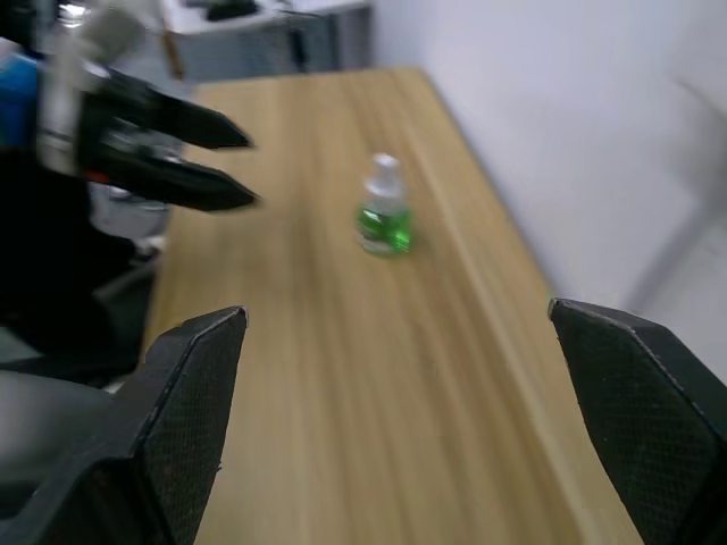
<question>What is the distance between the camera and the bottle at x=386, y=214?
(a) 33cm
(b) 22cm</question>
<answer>(a) 33cm</answer>
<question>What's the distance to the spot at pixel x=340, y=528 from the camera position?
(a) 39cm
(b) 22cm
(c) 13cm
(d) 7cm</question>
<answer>(b) 22cm</answer>
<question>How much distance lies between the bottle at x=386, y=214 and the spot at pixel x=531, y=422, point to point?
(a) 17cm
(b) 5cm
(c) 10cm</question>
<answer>(a) 17cm</answer>
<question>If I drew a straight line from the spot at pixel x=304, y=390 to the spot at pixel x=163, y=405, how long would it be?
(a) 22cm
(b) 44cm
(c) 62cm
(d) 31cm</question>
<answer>(a) 22cm</answer>
